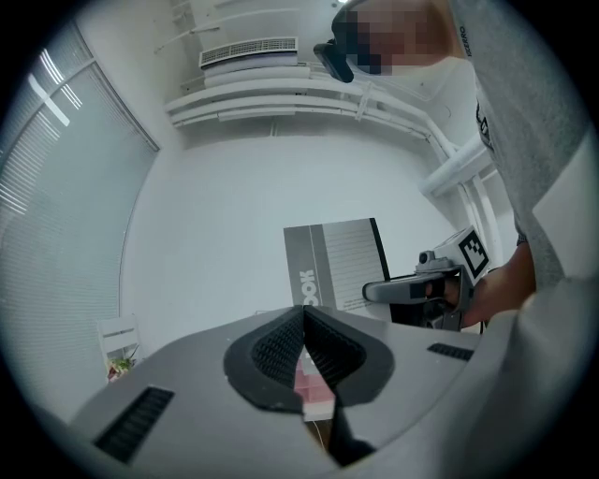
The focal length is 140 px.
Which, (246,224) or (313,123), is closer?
(246,224)

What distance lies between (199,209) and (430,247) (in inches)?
83.00

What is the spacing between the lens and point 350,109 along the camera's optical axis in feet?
3.70

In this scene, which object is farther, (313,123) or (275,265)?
(313,123)

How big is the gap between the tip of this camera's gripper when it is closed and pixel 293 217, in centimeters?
99.0

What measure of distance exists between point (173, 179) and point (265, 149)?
1.05 metres

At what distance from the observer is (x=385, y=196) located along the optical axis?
118.6cm

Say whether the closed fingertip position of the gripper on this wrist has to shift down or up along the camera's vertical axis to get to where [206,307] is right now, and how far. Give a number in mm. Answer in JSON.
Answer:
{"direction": "down", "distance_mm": 440}

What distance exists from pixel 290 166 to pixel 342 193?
1.745 ft

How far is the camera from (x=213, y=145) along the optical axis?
132.9 cm

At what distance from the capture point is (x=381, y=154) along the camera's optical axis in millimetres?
1371

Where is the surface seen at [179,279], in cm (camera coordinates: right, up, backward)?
(-91.9, -32.7, -86.0)

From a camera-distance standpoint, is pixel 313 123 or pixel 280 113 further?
pixel 313 123

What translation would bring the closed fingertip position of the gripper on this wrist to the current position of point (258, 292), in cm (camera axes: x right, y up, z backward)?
(-28.4, -32.2, -78.0)

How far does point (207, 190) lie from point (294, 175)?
811mm

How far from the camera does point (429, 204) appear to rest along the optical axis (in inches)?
47.16

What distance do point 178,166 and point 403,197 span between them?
2.46m

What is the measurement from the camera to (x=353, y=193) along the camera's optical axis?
46.36 inches

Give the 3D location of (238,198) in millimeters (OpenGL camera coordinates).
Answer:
(-519, 317, -1111)

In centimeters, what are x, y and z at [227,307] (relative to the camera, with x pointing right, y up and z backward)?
(-48.5, -47.8, -83.3)

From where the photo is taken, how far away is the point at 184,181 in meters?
1.16

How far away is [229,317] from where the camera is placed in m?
0.80

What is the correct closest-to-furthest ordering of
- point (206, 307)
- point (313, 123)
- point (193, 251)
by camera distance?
point (206, 307), point (193, 251), point (313, 123)

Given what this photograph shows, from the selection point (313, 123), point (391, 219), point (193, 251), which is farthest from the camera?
point (313, 123)

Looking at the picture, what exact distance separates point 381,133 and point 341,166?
1.05 m

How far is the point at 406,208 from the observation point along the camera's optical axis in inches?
45.82

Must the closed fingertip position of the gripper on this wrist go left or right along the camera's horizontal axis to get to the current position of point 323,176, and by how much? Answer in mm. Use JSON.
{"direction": "right", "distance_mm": 203}
